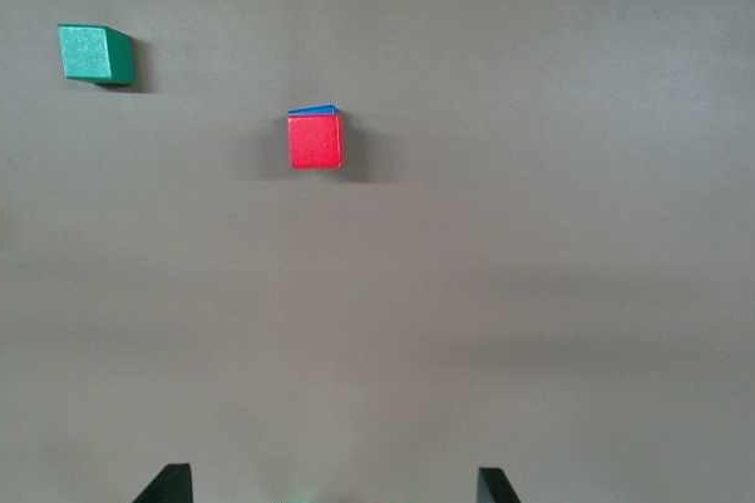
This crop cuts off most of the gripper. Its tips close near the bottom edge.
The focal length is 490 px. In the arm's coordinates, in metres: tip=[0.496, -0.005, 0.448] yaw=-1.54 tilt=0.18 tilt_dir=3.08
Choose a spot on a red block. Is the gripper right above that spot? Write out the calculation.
Red block: pixel (315, 141)
Where the gripper would land: (364, 245)
Offset right in the image ≈ -0.048 m
Offset up in the image ≈ 0.121 m
Image right, in the arm's axes = (cos(yaw), sin(yaw)) = (cos(-1.54), sin(-1.54)) = (0.031, -1.000)
Image up, in the arm's axes = (-sin(yaw), cos(yaw)) = (1.000, 0.031)
Move = offset right · image right + offset up · image up = -0.048 · (0.031, -1.000) + 0.121 · (1.000, 0.031) = (0.120, 0.052) m
New position = tip + move = (0.496, -0.005) + (0.120, 0.052) = (0.616, 0.047) m
Distance to move = √(0.120² + 0.052²) = 0.131 m
Lined up (within 0.02 m)? 0.131 ≥ 0.02, so no
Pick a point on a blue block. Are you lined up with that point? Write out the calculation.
Blue block: pixel (312, 111)
Where the gripper would land: (364, 245)
Offset right in the image ≈ -0.051 m
Offset up in the image ≈ 0.152 m
Image right, in the arm's axes = (cos(yaw), sin(yaw)) = (cos(-1.54), sin(-1.54)) = (0.031, -1.000)
Image up, in the arm's axes = (-sin(yaw), cos(yaw)) = (1.000, 0.031)
Move = offset right · image right + offset up · image up = -0.051 · (0.031, -1.000) + 0.152 · (1.000, 0.031) = (0.150, 0.056) m
New position = tip + move = (0.496, -0.005) + (0.150, 0.056) = (0.646, 0.051) m
Distance to move = √(0.150² + 0.056²) = 0.160 m
Lined up (within 0.02 m)? 0.160 ≥ 0.02, so no
